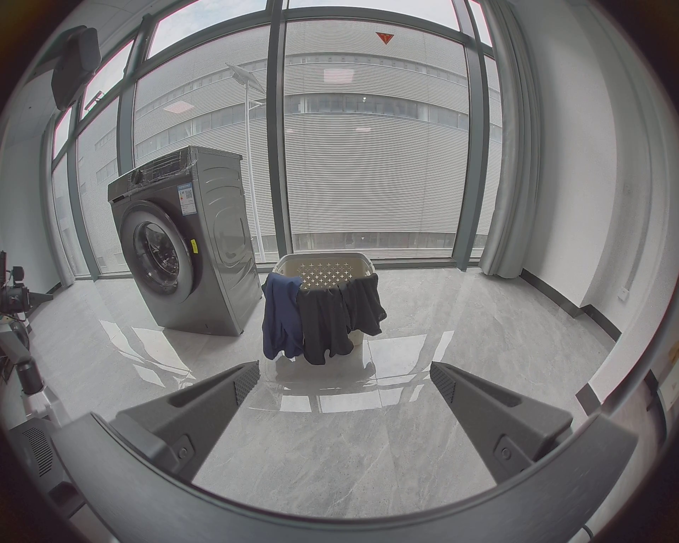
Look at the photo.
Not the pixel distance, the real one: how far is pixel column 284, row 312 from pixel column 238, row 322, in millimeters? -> They're about 381 mm apart.
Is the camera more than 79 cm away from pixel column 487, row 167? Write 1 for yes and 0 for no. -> 1
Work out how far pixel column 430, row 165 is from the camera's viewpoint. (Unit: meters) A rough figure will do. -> The depth is 1.20 m.
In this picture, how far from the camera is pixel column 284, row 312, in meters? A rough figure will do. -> Its depth is about 0.60 m.
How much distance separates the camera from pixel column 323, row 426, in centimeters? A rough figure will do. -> I'd estimate 47 cm.
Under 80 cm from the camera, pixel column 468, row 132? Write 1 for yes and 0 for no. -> 0
